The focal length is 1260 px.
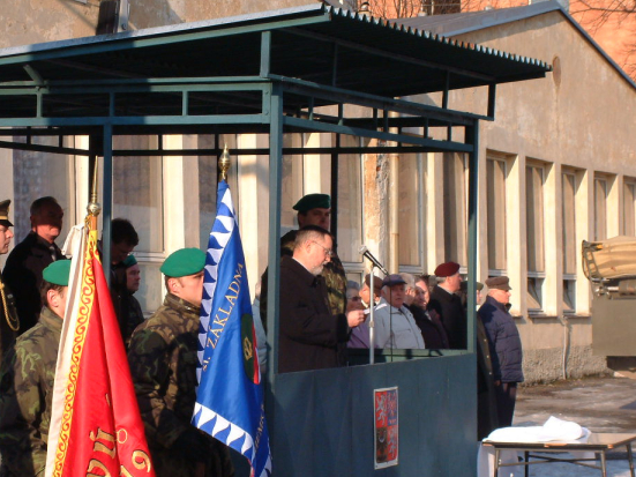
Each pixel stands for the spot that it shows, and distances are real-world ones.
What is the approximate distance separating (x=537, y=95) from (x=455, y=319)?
1144 cm

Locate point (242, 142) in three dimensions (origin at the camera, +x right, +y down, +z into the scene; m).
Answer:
(-0.82, -1.04, 13.70)

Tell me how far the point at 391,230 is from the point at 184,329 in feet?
37.3

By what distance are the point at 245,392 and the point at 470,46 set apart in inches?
98.3

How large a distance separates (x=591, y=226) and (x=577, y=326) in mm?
2038

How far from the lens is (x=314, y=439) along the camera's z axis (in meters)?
6.41

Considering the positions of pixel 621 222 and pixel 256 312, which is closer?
pixel 256 312

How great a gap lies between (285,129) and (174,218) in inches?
230

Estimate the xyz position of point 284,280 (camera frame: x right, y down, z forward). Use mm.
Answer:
(-182, 226, 6874)

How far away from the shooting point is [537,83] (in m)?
21.1

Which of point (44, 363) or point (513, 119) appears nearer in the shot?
point (44, 363)

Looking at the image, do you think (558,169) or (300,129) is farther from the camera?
(558,169)

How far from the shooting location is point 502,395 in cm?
1067

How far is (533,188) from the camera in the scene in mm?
21543

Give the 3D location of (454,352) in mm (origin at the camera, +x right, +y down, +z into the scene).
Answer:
(927, 778, 8628)

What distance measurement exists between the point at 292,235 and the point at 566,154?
15.5m

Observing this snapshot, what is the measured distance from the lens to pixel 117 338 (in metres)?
5.11

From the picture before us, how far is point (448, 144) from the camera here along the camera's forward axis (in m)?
7.56

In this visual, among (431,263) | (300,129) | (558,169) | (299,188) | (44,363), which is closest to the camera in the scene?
(44,363)

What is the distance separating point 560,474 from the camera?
36.8 ft

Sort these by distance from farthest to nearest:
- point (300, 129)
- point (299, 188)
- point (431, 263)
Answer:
point (431, 263) → point (299, 188) → point (300, 129)

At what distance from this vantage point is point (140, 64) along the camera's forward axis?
23.0 ft

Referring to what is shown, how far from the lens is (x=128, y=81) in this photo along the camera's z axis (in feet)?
20.1
